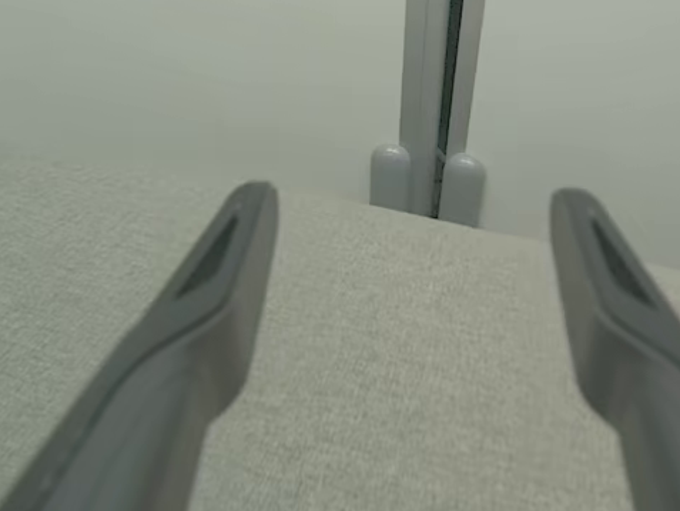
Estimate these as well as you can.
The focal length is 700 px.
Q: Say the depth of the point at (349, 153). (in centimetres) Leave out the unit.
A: 65.7
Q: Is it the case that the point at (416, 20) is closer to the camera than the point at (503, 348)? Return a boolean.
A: false
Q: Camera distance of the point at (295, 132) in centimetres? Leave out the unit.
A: 66.4
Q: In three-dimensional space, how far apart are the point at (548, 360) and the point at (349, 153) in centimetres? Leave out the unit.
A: 41.5
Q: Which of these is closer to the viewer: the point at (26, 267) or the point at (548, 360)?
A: point at (548, 360)
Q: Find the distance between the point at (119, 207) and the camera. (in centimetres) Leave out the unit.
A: 35.8
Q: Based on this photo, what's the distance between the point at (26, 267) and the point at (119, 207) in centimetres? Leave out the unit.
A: 5.7
